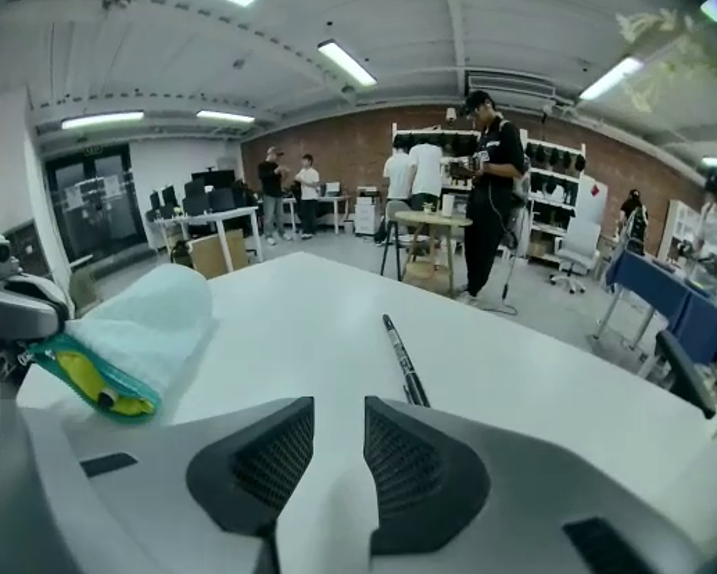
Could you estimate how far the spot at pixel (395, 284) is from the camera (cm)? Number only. 34.8
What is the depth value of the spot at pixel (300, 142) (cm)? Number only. 429.1
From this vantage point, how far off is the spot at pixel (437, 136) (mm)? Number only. 2857
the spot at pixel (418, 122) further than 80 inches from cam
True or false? true
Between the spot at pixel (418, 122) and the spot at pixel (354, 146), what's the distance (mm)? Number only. 1352
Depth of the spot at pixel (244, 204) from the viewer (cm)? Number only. 253.1
